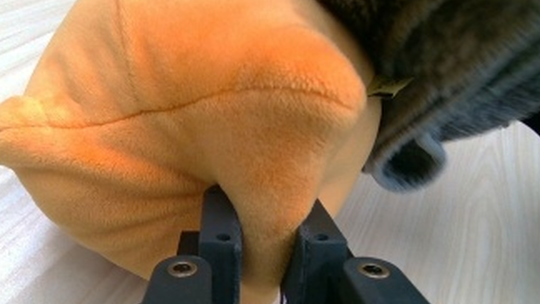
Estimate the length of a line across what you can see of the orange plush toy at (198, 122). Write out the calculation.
True span ≈ 8.0 cm
Edge pixels: (62, 25), (312, 204)
Span in the image = √((312 - 62)² + (204 - 25)²) = 307 px
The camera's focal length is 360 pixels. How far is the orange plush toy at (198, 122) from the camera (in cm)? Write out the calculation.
Depth = focal length × true span / span in the image = 360 × 8.0 / 307 = 9.4 cm
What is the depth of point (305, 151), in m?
0.078
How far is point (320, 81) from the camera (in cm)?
7.0
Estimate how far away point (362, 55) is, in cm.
13.0
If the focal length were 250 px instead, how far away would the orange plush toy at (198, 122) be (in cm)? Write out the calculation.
Depth = focal length × true span / span in the image = 250 × 8.0 / 307 = 6.5 cm
